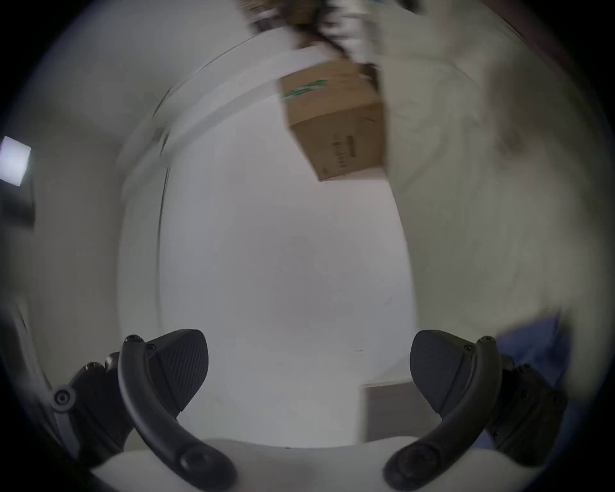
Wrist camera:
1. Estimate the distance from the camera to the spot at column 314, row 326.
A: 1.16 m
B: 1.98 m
A
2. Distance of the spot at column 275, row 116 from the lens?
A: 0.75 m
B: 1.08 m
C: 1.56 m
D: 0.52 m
C
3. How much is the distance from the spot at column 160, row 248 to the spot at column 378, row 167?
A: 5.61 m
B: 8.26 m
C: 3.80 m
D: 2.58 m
D
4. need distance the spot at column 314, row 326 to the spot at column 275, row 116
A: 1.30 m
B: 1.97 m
B
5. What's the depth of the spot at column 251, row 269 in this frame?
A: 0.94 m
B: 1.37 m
B
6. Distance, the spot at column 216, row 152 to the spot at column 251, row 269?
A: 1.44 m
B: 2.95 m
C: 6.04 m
A
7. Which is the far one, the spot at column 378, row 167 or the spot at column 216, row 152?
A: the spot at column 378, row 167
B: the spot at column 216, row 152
B
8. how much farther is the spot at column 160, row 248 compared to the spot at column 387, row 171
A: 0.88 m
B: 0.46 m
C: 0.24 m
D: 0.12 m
A
